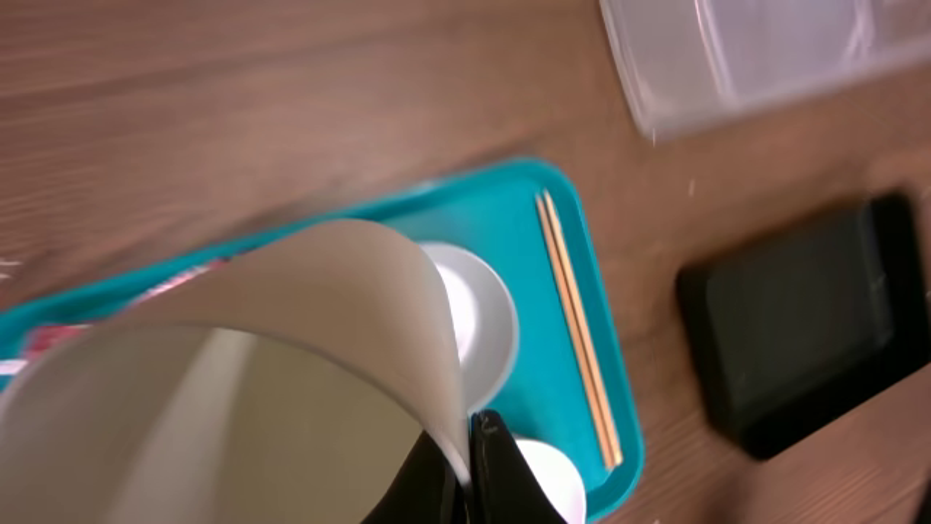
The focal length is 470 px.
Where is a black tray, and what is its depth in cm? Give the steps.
Position in the image: (803, 306)
Edges: (778, 233), (848, 409)
Size in pixels = √((848 − 778)² + (409 − 233)²) = 189 px
Physical size ≈ 18.5 cm
Depth = focal length × physical size / size in pixels = 470 × 18.5 / 189 = 46.0 cm
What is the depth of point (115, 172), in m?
0.29
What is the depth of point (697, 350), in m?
0.42
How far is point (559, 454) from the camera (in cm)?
34.1
